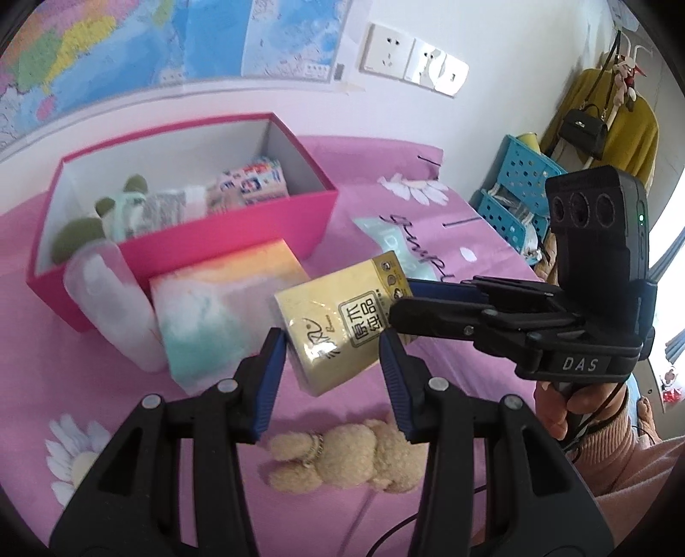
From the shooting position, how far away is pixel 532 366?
77mm

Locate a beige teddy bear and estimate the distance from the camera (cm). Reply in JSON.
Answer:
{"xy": [347, 459], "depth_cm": 13.9}

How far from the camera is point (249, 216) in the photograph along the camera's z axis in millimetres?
189

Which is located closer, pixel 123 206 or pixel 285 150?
pixel 123 206

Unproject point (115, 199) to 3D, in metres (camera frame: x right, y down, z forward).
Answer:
(-0.201, -0.065, 0.177)

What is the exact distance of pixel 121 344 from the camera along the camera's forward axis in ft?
0.418

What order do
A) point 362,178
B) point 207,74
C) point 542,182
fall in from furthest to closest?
point 542,182, point 362,178, point 207,74

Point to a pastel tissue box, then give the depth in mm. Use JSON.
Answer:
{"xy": [223, 300], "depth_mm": 170}

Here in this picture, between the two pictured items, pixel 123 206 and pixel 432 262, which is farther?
pixel 432 262

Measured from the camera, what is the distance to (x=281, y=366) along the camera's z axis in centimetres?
10.3

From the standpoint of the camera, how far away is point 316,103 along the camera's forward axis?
1.097ft

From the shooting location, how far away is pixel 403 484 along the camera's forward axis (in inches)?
5.28

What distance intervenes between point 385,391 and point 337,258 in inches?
6.04

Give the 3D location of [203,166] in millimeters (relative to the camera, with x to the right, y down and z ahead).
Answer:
(-168, -135, 298)

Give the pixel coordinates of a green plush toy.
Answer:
(81, 232)

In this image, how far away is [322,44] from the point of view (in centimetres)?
26.0

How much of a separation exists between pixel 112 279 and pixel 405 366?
0.521ft

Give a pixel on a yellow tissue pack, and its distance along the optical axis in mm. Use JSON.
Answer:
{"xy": [334, 334], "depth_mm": 116}

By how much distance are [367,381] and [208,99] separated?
14.47 inches

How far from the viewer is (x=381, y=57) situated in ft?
0.986

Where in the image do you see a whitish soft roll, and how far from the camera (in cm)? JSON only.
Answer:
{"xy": [111, 300], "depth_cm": 11.3}

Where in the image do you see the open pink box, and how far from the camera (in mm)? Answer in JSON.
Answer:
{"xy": [240, 223], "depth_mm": 188}

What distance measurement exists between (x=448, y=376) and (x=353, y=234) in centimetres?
19.9
